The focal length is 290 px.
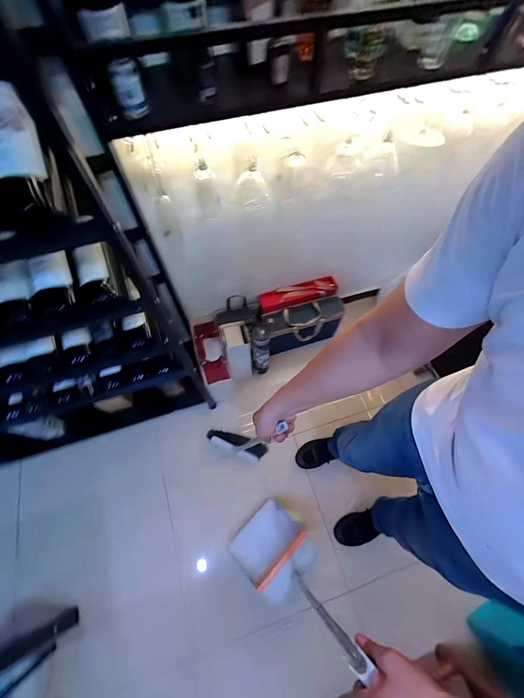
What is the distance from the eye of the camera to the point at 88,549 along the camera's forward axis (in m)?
1.206

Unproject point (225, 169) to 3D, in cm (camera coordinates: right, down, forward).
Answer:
(-9.2, -44.9, 71.7)

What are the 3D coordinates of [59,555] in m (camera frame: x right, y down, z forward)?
(-0.820, 0.837, 1.166)

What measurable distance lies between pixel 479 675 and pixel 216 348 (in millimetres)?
1475

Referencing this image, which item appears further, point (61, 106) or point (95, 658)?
point (95, 658)

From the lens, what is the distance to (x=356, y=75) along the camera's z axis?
21.95 inches

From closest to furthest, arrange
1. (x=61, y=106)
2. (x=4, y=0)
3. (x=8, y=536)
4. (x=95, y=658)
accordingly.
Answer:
(x=4, y=0)
(x=61, y=106)
(x=95, y=658)
(x=8, y=536)

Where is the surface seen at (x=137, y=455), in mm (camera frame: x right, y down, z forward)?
(-588, 500, 1355)

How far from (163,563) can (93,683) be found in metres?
0.379

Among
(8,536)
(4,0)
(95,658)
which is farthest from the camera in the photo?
(8,536)

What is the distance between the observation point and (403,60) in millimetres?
576

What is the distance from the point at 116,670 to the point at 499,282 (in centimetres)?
162.8

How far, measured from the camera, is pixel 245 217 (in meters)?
0.884

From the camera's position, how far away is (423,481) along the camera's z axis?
54.0 centimetres

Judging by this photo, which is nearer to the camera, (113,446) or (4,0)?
(4,0)

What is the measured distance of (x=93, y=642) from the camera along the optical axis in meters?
1.062

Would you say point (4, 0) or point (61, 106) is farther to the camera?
point (61, 106)

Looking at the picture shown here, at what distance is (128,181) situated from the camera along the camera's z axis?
0.710 meters

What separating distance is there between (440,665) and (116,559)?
1268 mm

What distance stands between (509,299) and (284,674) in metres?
1.497

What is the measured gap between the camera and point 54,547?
117.2 cm

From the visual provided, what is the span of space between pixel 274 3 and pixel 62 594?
1.830 meters

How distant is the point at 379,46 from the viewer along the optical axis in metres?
0.542
